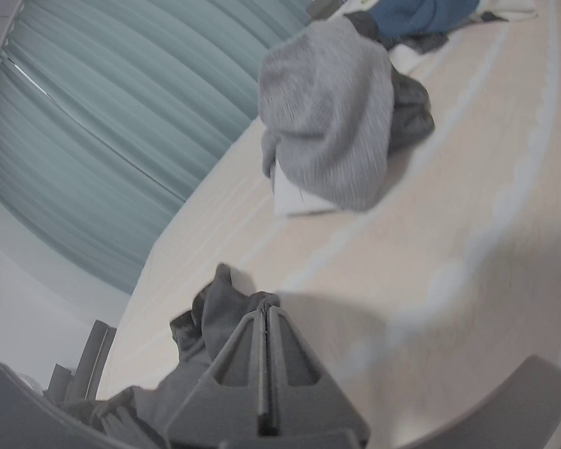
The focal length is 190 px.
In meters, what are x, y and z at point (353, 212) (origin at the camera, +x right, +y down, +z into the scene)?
(0.059, -0.009, 0.152)

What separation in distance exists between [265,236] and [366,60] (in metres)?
0.198

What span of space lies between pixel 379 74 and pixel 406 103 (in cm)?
3.7

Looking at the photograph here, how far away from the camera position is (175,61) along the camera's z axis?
0.845 m

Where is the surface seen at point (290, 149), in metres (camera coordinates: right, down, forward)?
(0.008, -0.061, 0.151)

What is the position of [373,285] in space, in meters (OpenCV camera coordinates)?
(0.057, 0.037, 0.111)

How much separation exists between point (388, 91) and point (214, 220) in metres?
0.387

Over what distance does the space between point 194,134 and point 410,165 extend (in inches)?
52.62

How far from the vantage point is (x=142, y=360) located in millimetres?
286

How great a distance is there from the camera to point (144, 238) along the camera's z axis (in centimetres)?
149.1

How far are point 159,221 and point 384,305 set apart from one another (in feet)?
5.629

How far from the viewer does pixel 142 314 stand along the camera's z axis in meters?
0.460

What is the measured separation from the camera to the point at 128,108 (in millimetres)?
917

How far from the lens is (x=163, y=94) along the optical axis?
94.2cm

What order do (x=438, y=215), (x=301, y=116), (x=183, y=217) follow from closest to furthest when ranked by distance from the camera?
(x=438, y=215) < (x=301, y=116) < (x=183, y=217)

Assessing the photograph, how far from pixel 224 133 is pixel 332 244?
1275 mm

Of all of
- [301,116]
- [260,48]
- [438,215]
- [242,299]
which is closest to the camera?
[438,215]

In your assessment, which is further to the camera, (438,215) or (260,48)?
(260,48)

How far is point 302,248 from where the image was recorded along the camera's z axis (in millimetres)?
173

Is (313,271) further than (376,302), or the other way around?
(313,271)

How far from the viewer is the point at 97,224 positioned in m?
1.306

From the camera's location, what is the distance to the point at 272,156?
25.6 cm

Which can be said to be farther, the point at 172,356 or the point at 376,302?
the point at 172,356
